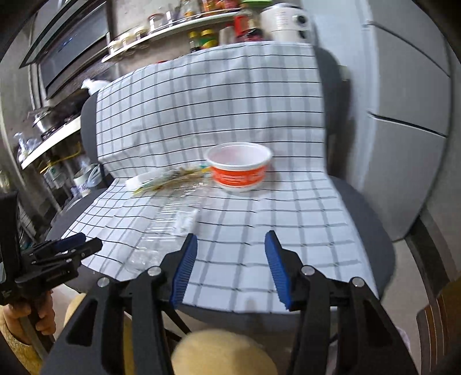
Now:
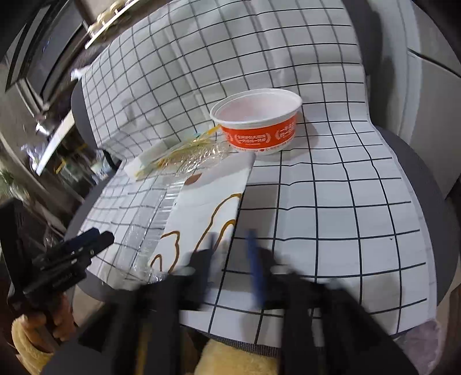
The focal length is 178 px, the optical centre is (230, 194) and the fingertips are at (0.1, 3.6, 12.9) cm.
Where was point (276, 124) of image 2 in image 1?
[251, 170]
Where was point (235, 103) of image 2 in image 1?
[224, 150]
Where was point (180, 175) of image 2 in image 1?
[174, 198]
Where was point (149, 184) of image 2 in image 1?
[144, 201]
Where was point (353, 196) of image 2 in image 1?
[302, 220]
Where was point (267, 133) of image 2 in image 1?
[244, 176]
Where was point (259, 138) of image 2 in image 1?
[237, 178]
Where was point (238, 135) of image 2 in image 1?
[223, 174]
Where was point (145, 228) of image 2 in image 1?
[142, 232]
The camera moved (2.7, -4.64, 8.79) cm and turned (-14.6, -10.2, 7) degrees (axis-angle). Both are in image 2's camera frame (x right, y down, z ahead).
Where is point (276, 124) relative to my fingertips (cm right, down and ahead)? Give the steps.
Same point in image 1: (251, 170)
Lens distortion: too large to triangulate
Estimated depth ≈ 21.4 cm
Right of the camera ≈ 6.0 cm
Down from the camera ≈ -9.1 cm
From the fingertips = (right, down, depth) - fingertips = (6.0, -9.1, 21.4) - (0.1, 3.6, 12.9) = (5.9, -12.7, 8.5) cm
Would the fingertips close on that exact spot? no
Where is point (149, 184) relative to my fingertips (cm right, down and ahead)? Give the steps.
Same point in image 1: (144, 201)
Lens distortion: small
Corrected for the turn = (144, 201) rotated by (14.6, 10.2, -7) degrees = (178, 164)
Shift in x = 178 - 149 = 29 px
Pixels from centre = 178 - 230 = -52 px
Depth = (focal length * move right - pixels from centre * move ahead) / shift = (178 * 2.7 - (-52) * 8.79) / 29 = (480.6 - (-457.08)) / 29 = 937.68 / 29 = 32.3 cm
Right of the camera ≈ -15.7 cm
Down from the camera ≈ -2.0 cm
From the fingertips = (right, down, depth) - fingertips = (-15.7, -2.0, 32.3) - (0.1, 3.6, 12.9) = (-15.8, -5.6, 19.4) cm
Would the fingertips close on that exact spot? no
